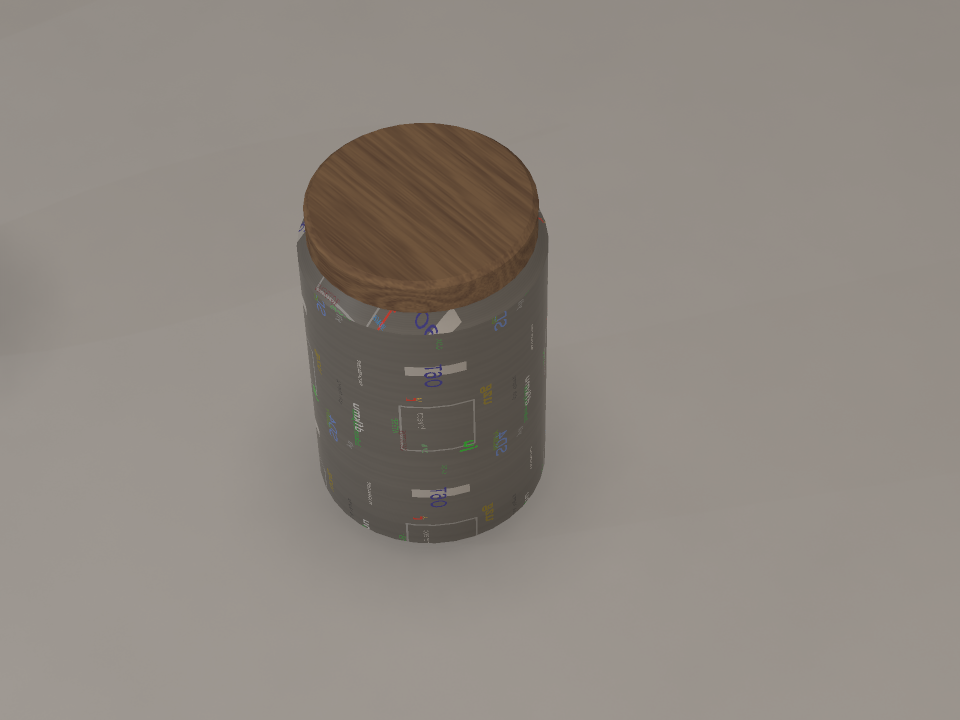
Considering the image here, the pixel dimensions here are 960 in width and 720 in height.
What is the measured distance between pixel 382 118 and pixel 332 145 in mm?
27

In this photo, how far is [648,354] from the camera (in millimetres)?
872

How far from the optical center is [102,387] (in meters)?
0.86

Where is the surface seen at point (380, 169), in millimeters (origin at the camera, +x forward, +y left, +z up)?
(742, 34, 64)

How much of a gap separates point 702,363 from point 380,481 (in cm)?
15.6

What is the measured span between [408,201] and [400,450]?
0.09m

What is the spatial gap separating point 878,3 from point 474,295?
377 millimetres

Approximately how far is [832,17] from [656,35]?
0.08 m

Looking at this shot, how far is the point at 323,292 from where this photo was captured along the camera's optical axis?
2.394 feet

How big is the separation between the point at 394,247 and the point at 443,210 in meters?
0.02

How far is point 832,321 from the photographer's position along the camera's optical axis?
882mm

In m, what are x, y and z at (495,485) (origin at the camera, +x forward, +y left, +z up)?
(0.791, -0.006, -0.045)

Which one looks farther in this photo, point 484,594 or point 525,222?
point 484,594

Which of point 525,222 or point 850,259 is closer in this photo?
point 525,222

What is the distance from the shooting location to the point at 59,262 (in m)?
0.91

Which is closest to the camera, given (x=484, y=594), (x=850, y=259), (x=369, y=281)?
(x=369, y=281)

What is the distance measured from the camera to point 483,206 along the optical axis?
729 mm

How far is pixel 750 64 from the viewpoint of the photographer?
98.5cm

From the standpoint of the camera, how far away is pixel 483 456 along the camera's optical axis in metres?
0.78

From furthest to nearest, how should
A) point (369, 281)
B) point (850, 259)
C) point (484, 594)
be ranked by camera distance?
point (850, 259) → point (484, 594) → point (369, 281)

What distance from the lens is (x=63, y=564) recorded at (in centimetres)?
80.8

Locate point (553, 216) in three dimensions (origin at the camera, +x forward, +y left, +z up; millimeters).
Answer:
(923, -31, 60)
